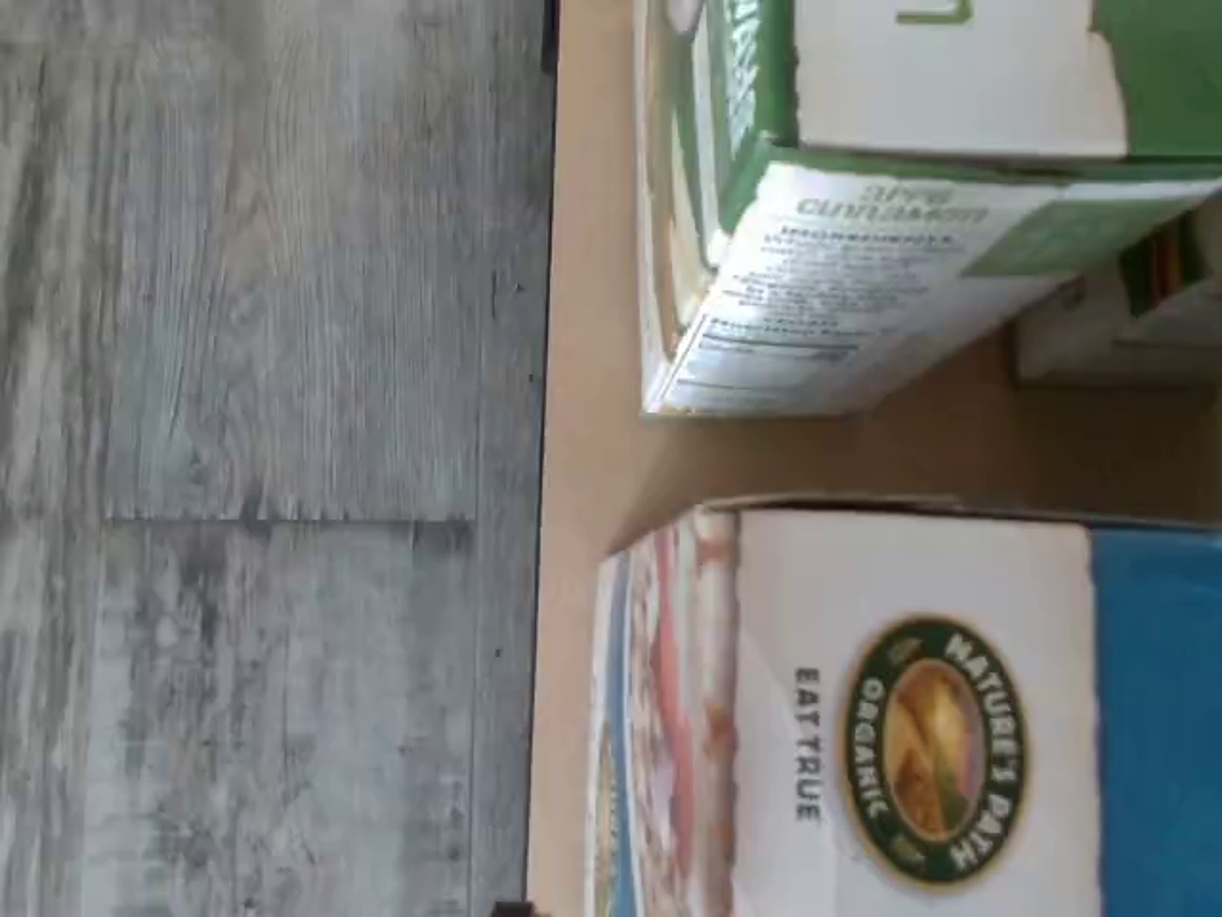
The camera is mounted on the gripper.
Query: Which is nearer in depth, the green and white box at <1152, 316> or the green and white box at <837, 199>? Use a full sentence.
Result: From the camera's viewpoint, the closer of the green and white box at <1152, 316> and the green and white box at <837, 199> is the green and white box at <837, 199>.
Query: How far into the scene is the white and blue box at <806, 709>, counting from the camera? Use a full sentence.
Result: The white and blue box at <806, 709> has a depth from the camera of 5.2 in.
